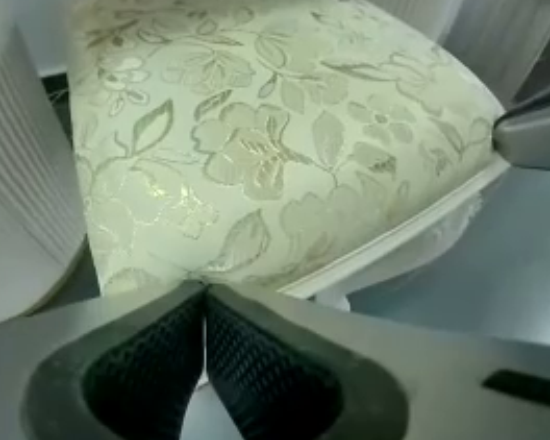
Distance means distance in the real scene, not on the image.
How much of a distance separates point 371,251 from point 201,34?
146 mm

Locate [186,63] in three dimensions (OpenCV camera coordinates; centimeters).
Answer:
(-4.3, -7.9, 14.0)

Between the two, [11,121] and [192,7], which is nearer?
[192,7]

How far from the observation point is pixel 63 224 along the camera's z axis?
39.9 centimetres

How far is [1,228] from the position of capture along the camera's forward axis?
0.281m

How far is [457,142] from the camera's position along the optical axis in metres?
0.164

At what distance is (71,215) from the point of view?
421 mm

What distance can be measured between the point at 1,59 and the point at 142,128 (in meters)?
0.246

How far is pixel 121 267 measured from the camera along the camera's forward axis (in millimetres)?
116

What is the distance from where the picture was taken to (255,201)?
12.9 cm

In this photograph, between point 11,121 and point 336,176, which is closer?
point 336,176

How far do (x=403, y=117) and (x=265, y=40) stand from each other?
0.087 meters

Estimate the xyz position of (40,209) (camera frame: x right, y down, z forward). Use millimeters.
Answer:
(-295, 2, 335)

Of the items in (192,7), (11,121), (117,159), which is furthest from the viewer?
(11,121)

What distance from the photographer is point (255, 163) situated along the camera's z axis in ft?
0.432

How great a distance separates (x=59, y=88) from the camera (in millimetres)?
585

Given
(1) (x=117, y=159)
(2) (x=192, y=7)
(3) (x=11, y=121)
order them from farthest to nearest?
(3) (x=11, y=121) > (2) (x=192, y=7) > (1) (x=117, y=159)

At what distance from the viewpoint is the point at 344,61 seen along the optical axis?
0.163 metres

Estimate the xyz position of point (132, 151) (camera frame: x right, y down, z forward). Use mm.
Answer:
(-60, -27, 121)

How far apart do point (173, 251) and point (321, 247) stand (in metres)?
0.062

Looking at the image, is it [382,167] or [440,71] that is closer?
[382,167]

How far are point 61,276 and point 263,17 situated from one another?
48.8 cm

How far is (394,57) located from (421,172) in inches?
2.99
